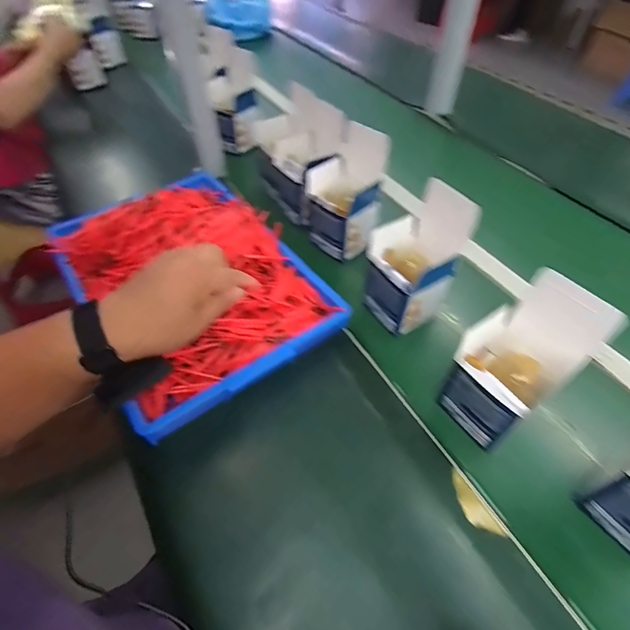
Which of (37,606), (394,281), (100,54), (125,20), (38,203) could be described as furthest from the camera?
(125,20)

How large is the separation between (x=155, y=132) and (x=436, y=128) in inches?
29.93

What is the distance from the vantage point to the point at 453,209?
17.99 inches

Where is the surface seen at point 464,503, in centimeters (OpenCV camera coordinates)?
(15.6, 19.6, 39.5)

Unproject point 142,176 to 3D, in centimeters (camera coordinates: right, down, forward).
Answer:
(-51.2, -41.1, 112.4)

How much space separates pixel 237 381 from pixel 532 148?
1305 millimetres

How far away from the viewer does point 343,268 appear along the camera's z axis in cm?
65.0

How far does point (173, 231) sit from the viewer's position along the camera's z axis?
53.6 centimetres

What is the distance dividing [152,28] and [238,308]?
1.445 m

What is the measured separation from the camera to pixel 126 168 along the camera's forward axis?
3.527 ft

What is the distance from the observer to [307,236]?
27.21 inches

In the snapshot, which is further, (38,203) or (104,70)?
(104,70)

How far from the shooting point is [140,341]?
0.322m

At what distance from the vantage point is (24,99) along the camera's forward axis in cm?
91.6

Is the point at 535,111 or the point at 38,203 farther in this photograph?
the point at 535,111

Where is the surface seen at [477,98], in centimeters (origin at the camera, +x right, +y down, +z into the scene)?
(54.7, -72.6, 127.3)

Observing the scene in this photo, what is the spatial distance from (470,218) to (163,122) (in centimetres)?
94.6

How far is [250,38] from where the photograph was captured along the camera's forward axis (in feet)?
4.466

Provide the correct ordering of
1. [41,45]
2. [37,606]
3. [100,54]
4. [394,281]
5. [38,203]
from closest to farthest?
[37,606]
[394,281]
[41,45]
[38,203]
[100,54]

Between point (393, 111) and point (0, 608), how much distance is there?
1.219 m

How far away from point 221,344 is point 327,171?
1.050ft

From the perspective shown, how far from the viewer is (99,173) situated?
1027 millimetres
